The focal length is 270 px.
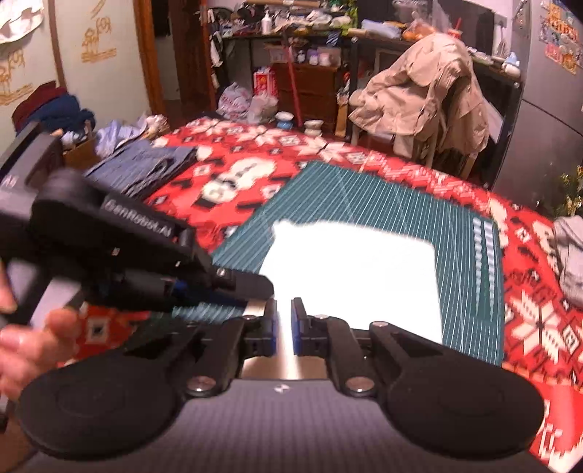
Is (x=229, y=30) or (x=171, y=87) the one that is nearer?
(x=229, y=30)

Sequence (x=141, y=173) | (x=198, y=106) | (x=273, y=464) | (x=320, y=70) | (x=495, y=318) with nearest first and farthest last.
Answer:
(x=273, y=464) < (x=495, y=318) < (x=141, y=173) < (x=320, y=70) < (x=198, y=106)

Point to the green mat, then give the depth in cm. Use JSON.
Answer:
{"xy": [463, 233], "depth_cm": 28.4}

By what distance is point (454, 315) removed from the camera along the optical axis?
0.670ft

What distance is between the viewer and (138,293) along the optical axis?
6.44 inches

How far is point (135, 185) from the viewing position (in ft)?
1.104

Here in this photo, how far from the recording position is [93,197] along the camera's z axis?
0.322 ft

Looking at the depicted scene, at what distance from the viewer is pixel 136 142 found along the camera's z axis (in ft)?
1.431

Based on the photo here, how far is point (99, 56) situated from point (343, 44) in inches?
60.52

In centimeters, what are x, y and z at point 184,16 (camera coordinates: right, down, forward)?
(-95.5, -221.3, 186.7)

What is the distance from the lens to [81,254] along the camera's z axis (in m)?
0.115

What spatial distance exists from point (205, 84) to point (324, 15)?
1130mm

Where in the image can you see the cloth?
(350, 276)

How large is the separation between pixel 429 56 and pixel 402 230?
836 mm

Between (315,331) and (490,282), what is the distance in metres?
0.252

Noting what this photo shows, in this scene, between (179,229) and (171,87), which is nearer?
(179,229)

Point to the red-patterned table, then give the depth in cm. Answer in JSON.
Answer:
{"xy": [248, 171], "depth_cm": 39.5}

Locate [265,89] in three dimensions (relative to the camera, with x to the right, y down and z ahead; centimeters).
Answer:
(-11.7, -117.2, 188.0)

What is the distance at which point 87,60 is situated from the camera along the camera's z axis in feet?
3.419

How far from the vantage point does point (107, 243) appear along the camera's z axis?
10.9cm
